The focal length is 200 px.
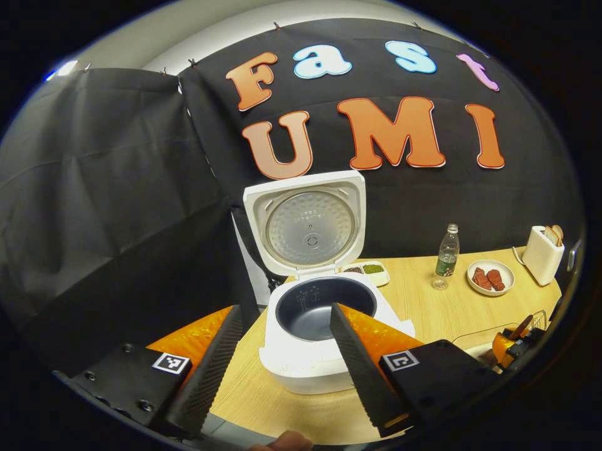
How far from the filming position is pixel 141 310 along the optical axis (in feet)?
1.465

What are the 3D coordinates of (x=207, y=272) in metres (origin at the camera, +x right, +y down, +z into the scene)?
(-0.422, 0.247, 0.821)

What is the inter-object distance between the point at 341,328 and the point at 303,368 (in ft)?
0.467

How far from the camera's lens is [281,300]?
0.404 meters

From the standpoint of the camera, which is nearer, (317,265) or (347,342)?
(347,342)

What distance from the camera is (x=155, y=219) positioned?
22.71 inches

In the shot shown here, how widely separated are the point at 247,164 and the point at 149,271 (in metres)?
0.699

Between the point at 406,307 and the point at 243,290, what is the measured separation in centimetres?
96.0

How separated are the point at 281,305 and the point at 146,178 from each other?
68.1 cm

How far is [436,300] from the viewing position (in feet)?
1.424

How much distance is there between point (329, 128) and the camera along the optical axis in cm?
65.7

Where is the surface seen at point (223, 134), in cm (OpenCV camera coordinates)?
(-38.5, -53.3, 87.6)

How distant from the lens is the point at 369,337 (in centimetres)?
9.3

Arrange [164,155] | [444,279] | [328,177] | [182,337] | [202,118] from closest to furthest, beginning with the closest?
[182,337], [328,177], [444,279], [164,155], [202,118]

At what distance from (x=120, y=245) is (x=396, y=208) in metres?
0.947

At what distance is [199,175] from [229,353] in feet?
3.084

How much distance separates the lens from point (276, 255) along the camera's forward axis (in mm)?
441

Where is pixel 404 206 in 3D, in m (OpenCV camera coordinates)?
(0.380, -0.079, 0.665)

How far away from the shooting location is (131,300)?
0.420 meters

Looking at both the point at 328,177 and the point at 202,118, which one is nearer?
the point at 328,177

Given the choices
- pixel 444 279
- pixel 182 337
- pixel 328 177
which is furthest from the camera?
pixel 444 279

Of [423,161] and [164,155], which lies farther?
[164,155]

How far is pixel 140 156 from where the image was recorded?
54.1 centimetres
